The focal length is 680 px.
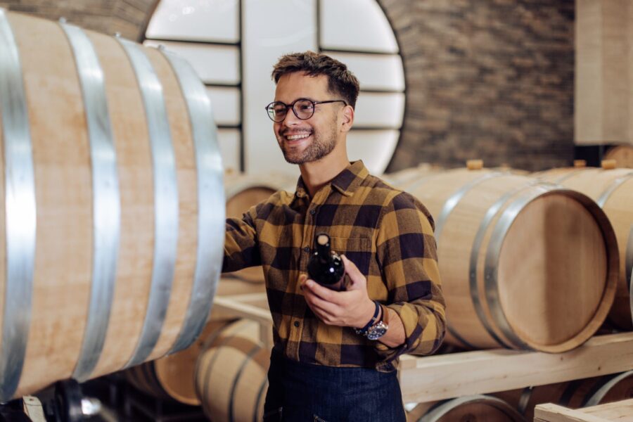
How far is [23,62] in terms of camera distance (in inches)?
42.3

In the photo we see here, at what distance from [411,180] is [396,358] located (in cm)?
160

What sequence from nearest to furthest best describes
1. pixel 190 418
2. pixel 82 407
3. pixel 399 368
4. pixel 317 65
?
pixel 82 407 → pixel 317 65 → pixel 399 368 → pixel 190 418

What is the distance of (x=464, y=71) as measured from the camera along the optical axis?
24.6 ft

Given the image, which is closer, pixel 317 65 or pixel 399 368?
pixel 317 65

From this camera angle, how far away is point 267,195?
3.72 meters

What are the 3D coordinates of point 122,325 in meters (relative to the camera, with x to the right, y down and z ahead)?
(-0.34, 0.20, 1.19)

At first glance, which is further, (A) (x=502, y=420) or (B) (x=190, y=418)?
(B) (x=190, y=418)

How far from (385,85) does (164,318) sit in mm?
6227

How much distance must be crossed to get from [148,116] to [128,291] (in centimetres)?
31

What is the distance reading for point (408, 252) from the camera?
1.56m

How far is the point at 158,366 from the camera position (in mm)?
3580

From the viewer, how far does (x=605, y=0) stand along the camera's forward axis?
7.72 metres

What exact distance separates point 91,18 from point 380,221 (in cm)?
505

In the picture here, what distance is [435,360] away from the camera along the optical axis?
2299 mm

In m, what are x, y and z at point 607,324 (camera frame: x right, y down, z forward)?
(1.21, 0.47, 2.83)

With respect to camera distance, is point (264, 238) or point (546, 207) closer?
point (264, 238)

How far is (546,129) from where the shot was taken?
805 centimetres

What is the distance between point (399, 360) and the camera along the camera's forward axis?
7.22ft

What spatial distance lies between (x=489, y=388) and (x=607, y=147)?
159 inches

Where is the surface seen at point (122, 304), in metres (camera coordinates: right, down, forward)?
(-0.34, 0.16, 1.17)

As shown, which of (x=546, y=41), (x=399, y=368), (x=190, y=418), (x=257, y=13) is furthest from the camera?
(x=546, y=41)

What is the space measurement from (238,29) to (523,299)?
4802 millimetres
